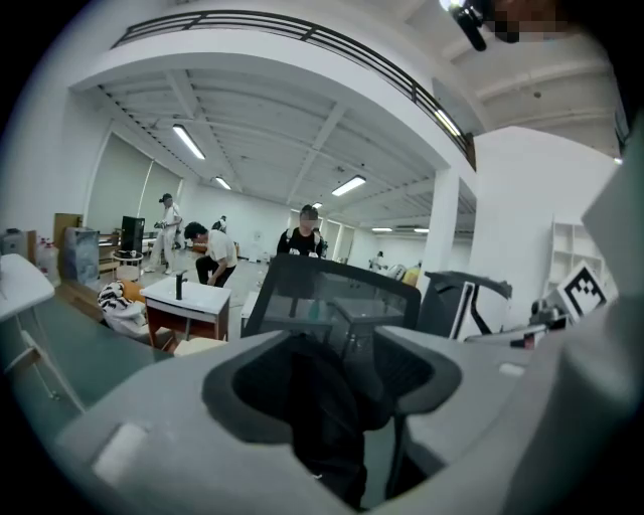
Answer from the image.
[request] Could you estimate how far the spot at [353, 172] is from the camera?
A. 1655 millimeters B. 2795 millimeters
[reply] B
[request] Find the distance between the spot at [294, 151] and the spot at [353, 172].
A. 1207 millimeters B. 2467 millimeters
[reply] A
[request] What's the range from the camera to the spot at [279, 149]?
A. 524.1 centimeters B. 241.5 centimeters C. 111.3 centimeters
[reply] B
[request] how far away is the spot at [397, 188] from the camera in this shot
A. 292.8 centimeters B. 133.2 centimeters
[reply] A
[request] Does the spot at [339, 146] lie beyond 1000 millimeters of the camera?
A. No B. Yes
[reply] B
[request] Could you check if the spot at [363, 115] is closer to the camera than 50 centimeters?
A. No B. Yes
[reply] A
